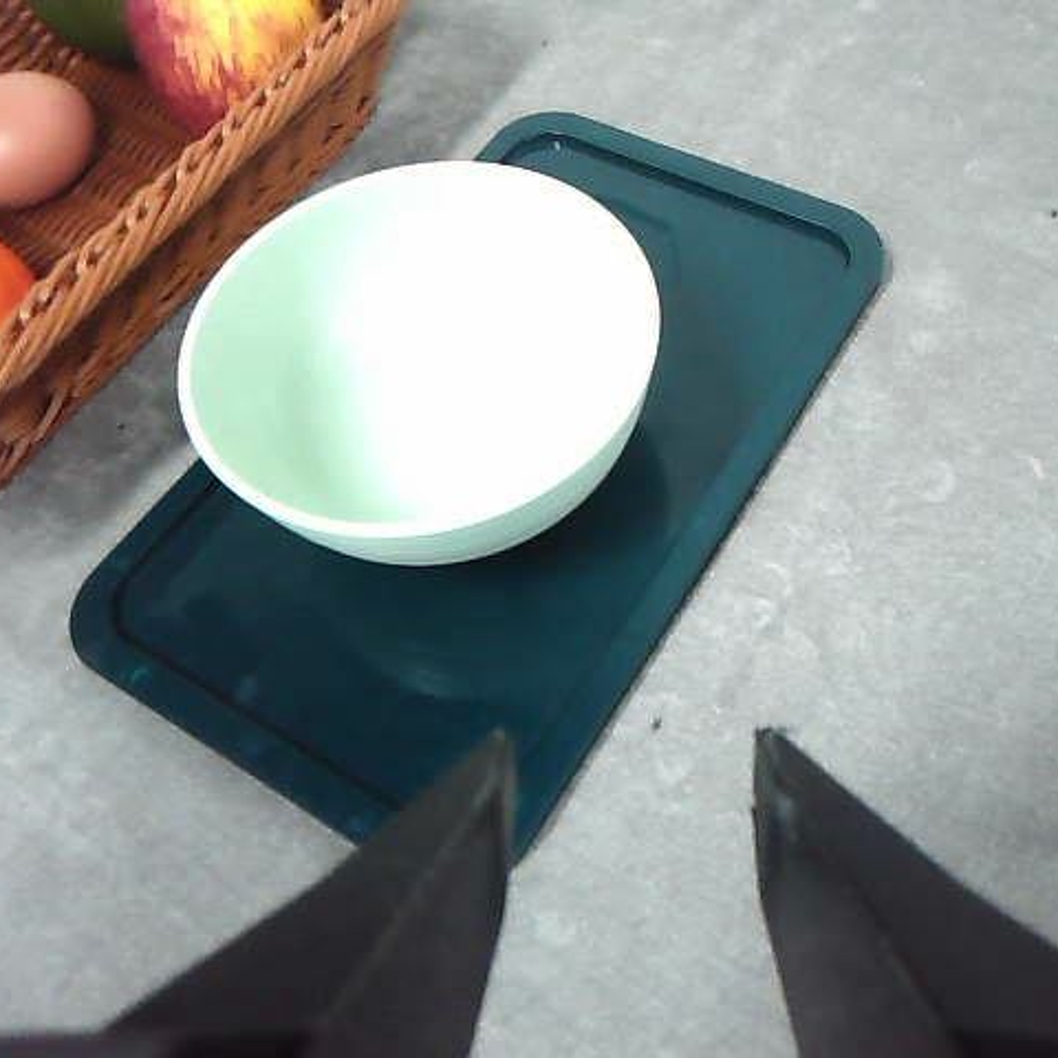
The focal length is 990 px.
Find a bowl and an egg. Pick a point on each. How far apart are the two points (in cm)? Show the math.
Bowl: pixel (417, 364), depth ~ 32.6 cm
Egg: pixel (16, 137), depth ~ 36.5 cm
Difference in the image plane ~ 17.8 cm
Depth difference = 36.5 - 32.6 = 3.9 cm
Total distance = sqrt(difference in the image plane**2 + depth difference**2) = sqrt(17.8**2 + 3.9**2) = 18.2 cm
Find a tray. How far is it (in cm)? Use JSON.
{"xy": [342, 677], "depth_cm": 29.2}
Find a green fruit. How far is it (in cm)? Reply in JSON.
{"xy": [98, 34], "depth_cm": 39.4}
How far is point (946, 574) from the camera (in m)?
0.30
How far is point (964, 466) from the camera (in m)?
0.32
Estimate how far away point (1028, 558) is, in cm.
29.8
